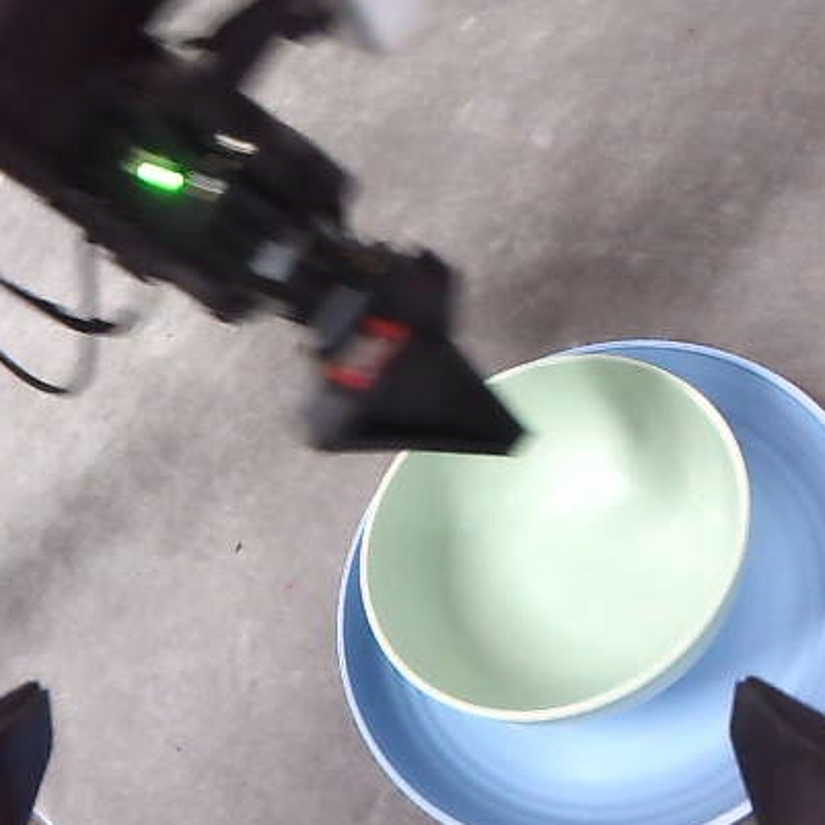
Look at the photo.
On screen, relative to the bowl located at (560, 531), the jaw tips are lower.
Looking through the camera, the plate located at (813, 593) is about 31.5 centimetres away.
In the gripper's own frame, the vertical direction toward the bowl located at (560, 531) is down.
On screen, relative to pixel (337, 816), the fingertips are higher.
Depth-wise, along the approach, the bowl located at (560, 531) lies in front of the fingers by 23.1 centimetres.
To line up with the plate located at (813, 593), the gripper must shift right.
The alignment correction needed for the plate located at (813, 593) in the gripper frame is 14.2 centimetres right and 7.5 centimetres down.
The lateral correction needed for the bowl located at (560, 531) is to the right.
